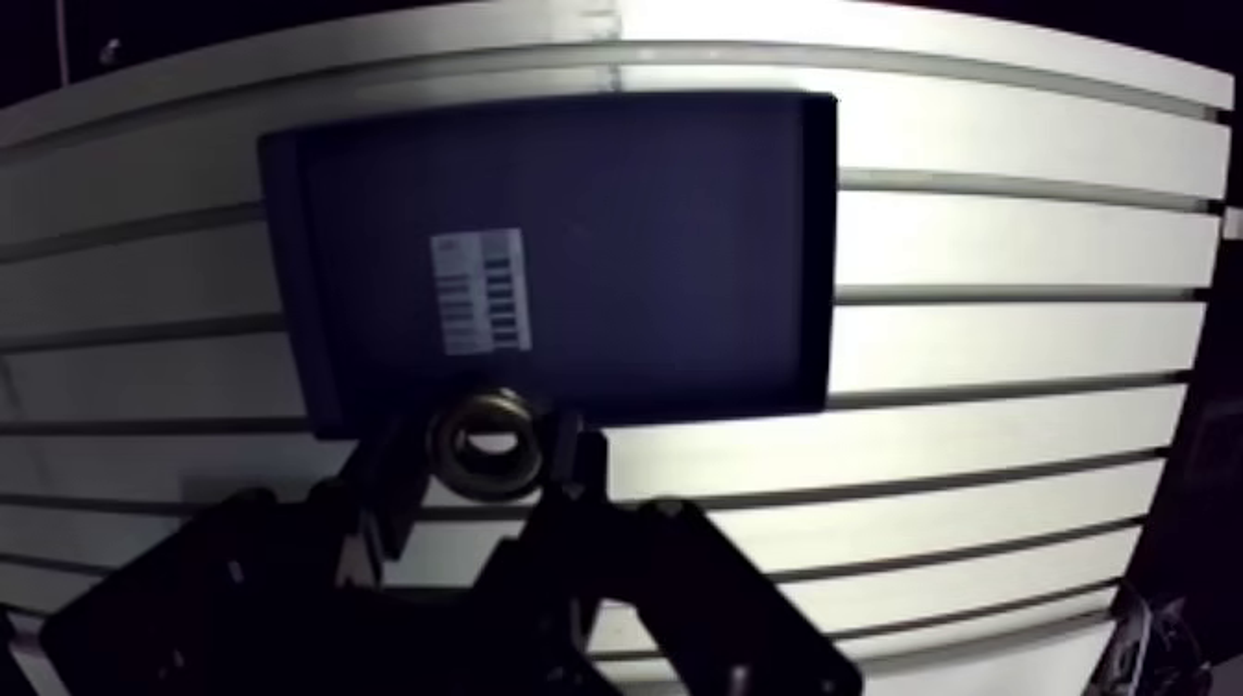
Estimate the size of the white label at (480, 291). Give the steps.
Actual span ≈ 4.9 cm
Endpoints: (476, 233), (486, 352)
Span in pixels = √((486 − 476)² + (352 − 233)²) = 119 px
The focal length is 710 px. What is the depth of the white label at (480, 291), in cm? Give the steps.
Distance from the camera = focal length × actual span ÷ span in pixels = 710 × 4.9 ÷ 119 = 29.2 cm
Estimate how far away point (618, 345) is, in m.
0.287
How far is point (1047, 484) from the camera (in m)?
0.334
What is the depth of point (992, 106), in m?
0.256
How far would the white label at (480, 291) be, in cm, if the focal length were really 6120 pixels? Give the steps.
Distance from the camera = focal length × actual span ÷ span in pixels = 6120 × 4.9 ÷ 119 = 252.0 cm
